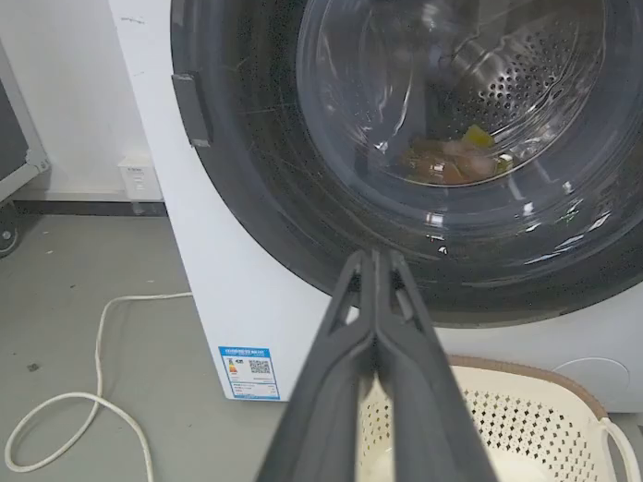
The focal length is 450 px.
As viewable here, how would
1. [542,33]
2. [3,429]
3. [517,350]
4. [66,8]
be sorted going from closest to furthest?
1. [542,33]
2. [517,350]
3. [3,429]
4. [66,8]

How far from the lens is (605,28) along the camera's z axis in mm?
348

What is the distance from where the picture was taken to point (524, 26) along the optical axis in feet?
1.202

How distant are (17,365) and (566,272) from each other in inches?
35.11

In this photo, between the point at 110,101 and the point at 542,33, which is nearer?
the point at 542,33

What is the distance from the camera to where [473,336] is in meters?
0.534

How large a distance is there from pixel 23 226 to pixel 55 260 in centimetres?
23.6

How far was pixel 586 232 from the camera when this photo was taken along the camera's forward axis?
39.9cm

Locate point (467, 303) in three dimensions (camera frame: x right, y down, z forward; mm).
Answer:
(151, 65, 453)

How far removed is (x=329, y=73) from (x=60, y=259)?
3.070 feet

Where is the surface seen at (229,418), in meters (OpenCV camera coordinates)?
(-0.133, 0.263, 0.690)

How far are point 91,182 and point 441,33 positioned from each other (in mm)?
1057

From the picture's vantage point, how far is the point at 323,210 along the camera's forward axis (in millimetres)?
450

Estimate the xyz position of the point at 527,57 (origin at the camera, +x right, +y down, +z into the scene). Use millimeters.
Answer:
(184, -164, 380)

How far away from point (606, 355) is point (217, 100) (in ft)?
1.729

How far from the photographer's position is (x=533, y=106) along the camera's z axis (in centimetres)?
40.4

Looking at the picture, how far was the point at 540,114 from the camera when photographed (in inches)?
15.99

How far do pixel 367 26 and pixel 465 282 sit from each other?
26.0cm

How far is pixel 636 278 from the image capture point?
0.400 m

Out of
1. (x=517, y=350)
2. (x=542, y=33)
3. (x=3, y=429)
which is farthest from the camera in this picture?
(x=3, y=429)

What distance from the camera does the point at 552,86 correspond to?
15.31 inches

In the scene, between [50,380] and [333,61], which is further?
[50,380]

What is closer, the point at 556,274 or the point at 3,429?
the point at 556,274
